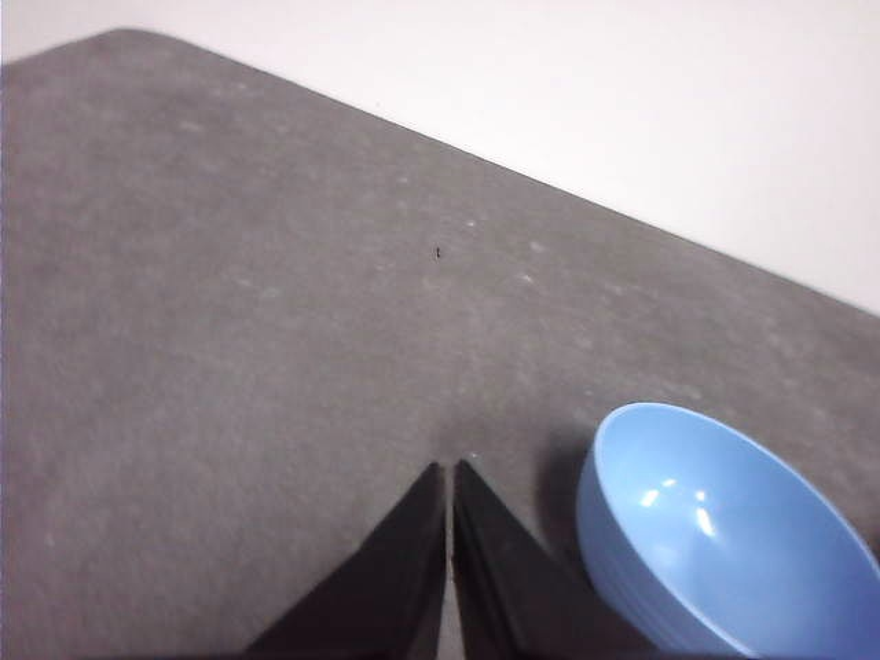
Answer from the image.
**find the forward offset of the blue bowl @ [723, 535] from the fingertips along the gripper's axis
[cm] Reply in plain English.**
The approach-axis offset between the TCP and the blue bowl @ [723, 535] is 14.9 cm.

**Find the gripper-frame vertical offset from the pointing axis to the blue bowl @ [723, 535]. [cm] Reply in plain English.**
The tool-frame vertical offset from the gripper line to the blue bowl @ [723, 535] comes out to 13.1 cm down.

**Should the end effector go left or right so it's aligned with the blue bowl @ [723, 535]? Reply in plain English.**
With respect to the fingers, the blue bowl @ [723, 535] is located on the right.

